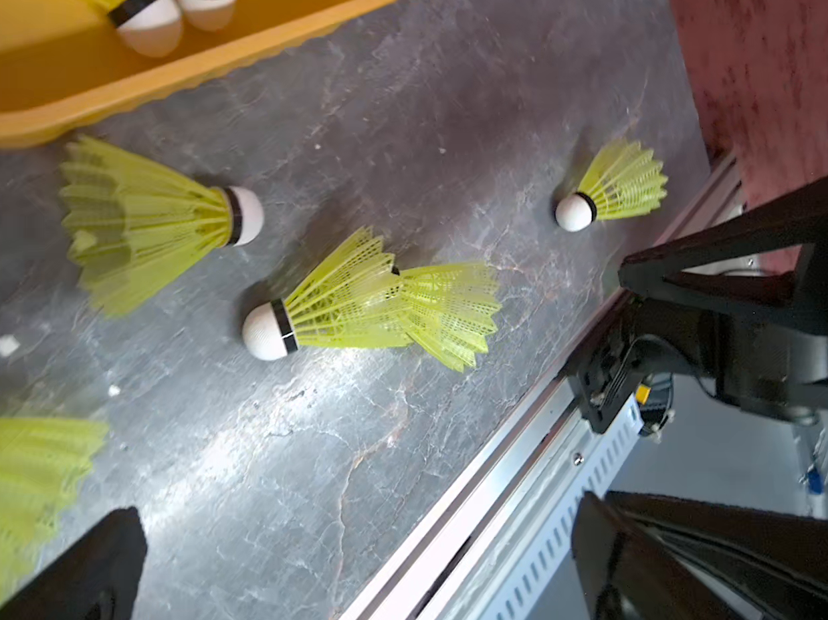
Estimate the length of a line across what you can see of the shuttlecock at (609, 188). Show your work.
True size ≈ 5.5 cm
Edges: (600, 151), (616, 218)
Apparent size = √((616 − 600)² + (218 − 151)²) = 69 px
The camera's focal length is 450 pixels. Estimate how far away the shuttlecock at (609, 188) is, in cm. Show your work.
Depth = focal length × true size / apparent size = 450 × 5.5 / 69 = 35.9 cm
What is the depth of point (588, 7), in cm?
40.5
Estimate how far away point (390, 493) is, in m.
0.281
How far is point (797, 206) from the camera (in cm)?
15.8
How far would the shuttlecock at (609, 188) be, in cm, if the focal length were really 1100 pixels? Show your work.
Depth = focal length × true size / apparent size = 1100 × 5.5 / 69 = 87.7 cm
